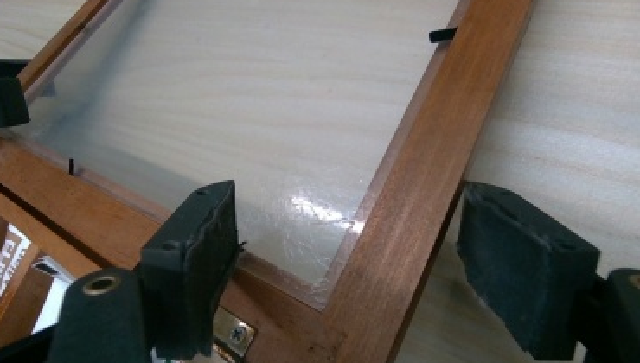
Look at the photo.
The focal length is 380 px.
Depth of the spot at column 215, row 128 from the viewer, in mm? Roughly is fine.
189 mm.

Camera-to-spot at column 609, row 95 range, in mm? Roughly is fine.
120 mm.

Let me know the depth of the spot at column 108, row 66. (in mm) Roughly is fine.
253 mm.

